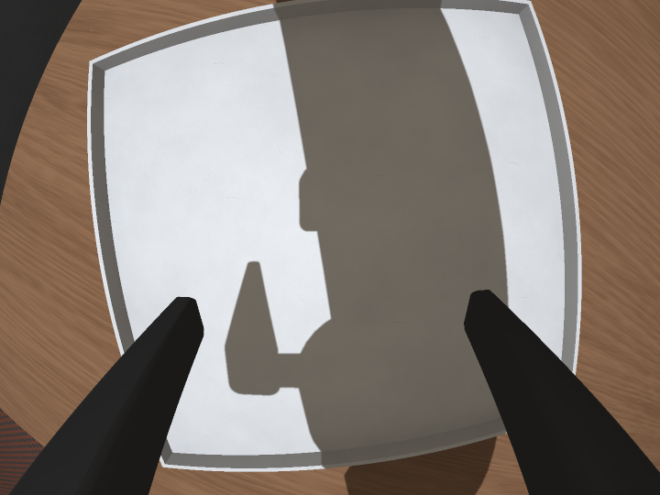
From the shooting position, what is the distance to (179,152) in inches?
7.07

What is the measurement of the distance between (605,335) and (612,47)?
0.737ft

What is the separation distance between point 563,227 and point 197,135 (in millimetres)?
228

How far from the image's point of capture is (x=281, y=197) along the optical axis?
7.16 inches

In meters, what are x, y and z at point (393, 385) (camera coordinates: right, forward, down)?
(0.038, 0.192, 0.083)

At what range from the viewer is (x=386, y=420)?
19.4 cm

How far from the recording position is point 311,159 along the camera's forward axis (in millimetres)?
180

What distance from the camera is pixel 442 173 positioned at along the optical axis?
18.0 cm

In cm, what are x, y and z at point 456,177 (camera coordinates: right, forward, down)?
(7.0, 18.0, -3.9)

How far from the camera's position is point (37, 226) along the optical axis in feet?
0.61

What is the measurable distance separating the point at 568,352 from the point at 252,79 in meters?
0.26

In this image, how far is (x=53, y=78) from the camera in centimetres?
17.7

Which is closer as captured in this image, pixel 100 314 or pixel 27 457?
pixel 100 314

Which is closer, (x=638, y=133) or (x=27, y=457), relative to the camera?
(x=638, y=133)

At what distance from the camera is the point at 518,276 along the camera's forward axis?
185mm

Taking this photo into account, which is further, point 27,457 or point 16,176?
point 27,457

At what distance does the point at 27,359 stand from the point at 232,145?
0.25 metres
